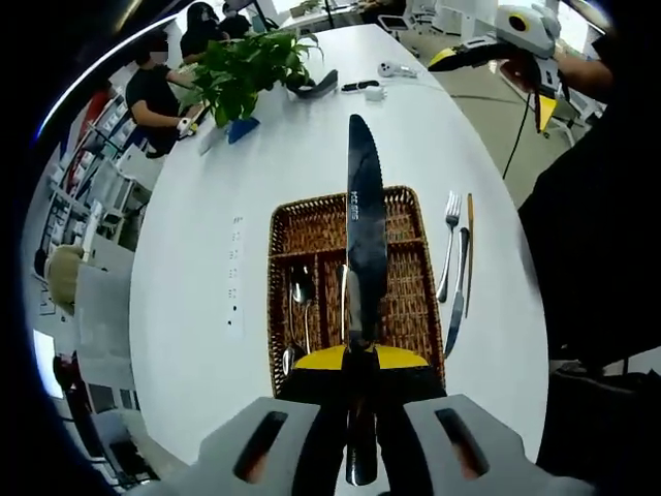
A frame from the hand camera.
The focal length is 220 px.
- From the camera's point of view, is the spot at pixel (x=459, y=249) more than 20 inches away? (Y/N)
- N
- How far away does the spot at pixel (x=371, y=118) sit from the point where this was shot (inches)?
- 18.9 inches
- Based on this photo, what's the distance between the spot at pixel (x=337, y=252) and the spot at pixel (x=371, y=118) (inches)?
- 15.0 inches
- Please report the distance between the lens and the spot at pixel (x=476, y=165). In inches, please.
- 15.3 inches
